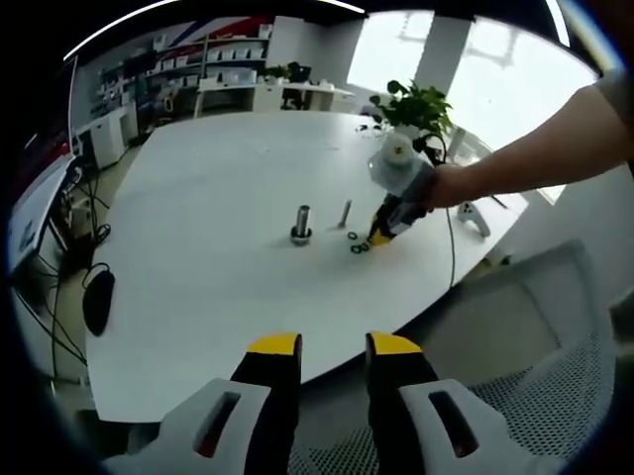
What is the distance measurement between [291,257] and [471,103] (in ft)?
9.218

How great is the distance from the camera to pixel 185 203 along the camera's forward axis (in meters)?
0.362

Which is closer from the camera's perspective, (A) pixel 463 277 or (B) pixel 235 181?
(A) pixel 463 277

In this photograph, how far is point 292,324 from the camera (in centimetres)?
25.7

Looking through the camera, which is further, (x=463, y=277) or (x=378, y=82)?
(x=378, y=82)

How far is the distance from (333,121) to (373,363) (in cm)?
114.0

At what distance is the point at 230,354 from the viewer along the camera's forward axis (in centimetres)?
20.8

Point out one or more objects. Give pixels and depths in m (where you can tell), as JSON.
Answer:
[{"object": "large threaded stud", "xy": [301, 223], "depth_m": 0.327}, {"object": "mesh chair", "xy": [555, 396]}, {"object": "black mouse", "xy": [98, 301]}]

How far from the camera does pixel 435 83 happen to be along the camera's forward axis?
1.898 meters

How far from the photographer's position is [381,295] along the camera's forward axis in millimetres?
315

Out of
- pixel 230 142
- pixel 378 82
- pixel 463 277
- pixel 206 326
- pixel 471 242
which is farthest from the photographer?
pixel 378 82

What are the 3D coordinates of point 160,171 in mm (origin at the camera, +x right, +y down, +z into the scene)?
(-482, -200, 424)

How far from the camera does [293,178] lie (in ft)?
1.618

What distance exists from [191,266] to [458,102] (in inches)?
116.40

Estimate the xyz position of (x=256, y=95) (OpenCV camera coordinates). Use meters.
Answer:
(-1.027, -2.007, 2.221)

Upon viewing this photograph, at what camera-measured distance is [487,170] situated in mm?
210

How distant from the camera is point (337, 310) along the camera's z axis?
284 millimetres

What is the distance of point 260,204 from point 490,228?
72.4cm
